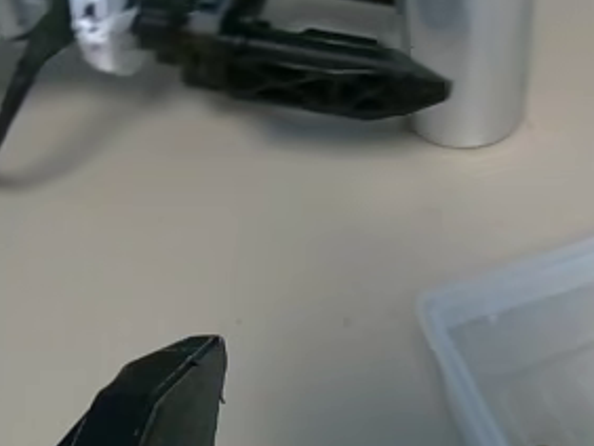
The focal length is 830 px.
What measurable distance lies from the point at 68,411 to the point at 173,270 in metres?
0.067

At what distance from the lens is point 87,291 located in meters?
0.318

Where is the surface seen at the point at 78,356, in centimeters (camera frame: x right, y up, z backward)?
(-7.5, -4.7, -29.5)

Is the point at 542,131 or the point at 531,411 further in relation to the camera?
the point at 542,131

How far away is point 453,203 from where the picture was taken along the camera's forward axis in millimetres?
324

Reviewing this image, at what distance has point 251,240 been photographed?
325 millimetres

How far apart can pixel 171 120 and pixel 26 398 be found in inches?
6.00

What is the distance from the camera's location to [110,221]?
1.133 ft

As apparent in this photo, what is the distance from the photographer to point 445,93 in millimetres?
317

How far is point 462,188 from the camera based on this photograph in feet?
1.082

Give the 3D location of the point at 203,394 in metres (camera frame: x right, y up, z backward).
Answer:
(-0.012, -0.023, -0.111)

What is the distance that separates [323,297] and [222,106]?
5.10 inches

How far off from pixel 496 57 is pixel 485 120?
29 mm

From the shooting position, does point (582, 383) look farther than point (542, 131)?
No

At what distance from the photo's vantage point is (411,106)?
1.048 ft

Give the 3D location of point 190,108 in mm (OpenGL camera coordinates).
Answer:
(-47, 51, -395)

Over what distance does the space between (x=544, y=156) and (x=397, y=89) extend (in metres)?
0.072

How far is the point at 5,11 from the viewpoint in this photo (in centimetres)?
32.6

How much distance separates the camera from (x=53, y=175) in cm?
37.3

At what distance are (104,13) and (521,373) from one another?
0.633 ft
